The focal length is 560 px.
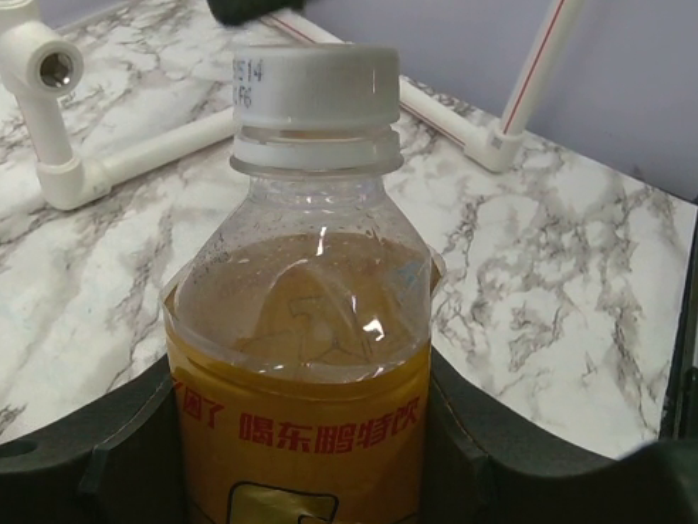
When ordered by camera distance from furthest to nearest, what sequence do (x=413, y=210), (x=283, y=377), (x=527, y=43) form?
(x=527, y=43)
(x=413, y=210)
(x=283, y=377)

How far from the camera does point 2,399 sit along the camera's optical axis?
1.125 ft

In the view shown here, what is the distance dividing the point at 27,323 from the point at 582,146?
0.63m

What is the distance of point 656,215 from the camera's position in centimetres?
59.8

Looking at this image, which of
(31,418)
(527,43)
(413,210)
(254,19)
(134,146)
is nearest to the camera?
(254,19)

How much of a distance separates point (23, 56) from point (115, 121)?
0.22 m

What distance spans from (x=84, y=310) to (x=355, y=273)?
35.9 centimetres

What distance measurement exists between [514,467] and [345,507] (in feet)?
0.14

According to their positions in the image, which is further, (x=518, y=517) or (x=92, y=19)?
(x=92, y=19)

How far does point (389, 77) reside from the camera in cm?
9.5

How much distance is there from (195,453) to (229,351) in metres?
0.03

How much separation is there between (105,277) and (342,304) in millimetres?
375

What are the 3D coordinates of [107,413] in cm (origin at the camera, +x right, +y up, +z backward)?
(-4.0, -2.5, -8.9)

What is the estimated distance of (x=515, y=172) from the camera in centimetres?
60.3

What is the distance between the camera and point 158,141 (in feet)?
1.62

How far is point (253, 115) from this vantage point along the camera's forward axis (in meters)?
0.09

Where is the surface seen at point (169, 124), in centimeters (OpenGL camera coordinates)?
(-18.1, 13.8, -55.7)

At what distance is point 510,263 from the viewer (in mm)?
510

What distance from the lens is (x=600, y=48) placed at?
61.9cm

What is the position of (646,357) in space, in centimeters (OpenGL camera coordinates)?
(24.7, -7.9, -46.4)

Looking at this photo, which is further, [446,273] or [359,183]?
[446,273]

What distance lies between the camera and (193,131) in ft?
1.69
